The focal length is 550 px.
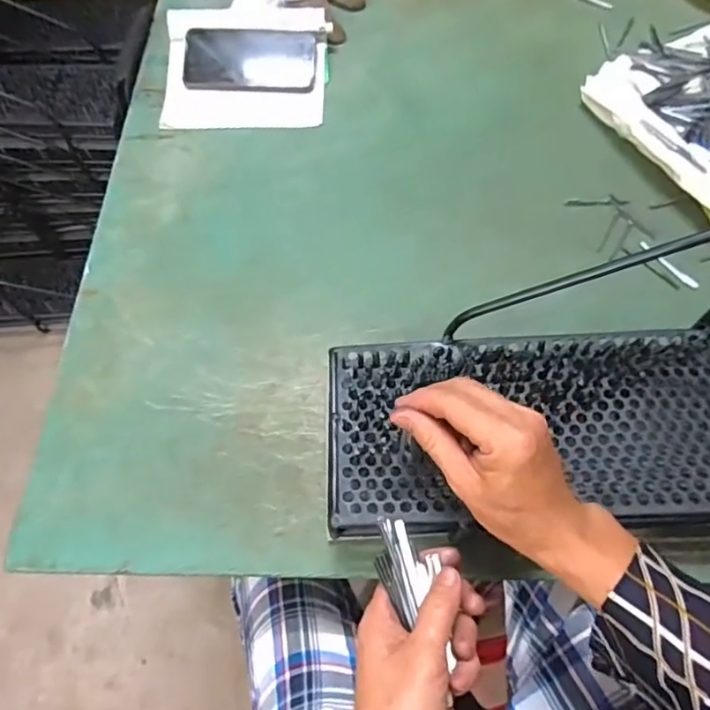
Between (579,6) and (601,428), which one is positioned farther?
(579,6)

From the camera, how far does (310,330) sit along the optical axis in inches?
21.76

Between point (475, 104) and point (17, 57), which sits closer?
point (475, 104)

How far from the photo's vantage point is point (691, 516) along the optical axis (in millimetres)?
383

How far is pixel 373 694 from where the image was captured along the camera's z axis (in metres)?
0.301

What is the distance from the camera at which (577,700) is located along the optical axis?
1.414 ft

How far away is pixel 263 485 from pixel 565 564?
251 mm

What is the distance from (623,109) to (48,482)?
69.0 cm

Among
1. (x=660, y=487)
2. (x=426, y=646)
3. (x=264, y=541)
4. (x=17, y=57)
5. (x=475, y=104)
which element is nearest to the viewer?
(x=426, y=646)

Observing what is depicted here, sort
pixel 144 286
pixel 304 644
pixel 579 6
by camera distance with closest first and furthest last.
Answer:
pixel 304 644 < pixel 144 286 < pixel 579 6

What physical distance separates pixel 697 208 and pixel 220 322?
1.629 ft

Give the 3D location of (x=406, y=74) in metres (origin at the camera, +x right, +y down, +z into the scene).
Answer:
(0.064, -0.354, 0.696)

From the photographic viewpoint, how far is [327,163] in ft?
2.129

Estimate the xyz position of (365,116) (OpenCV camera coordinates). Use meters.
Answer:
(0.013, -0.289, 0.670)

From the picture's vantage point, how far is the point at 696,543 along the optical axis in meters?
0.436

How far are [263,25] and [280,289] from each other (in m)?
0.381

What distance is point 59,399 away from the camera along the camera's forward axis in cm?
51.5

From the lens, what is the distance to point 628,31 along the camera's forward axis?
708mm

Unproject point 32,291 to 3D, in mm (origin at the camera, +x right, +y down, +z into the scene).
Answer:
(-691, -136, 1181)

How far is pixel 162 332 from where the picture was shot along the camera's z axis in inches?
21.47

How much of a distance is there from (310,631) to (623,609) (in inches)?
11.84

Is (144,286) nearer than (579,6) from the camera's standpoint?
Yes

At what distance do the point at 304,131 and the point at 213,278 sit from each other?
22.5cm
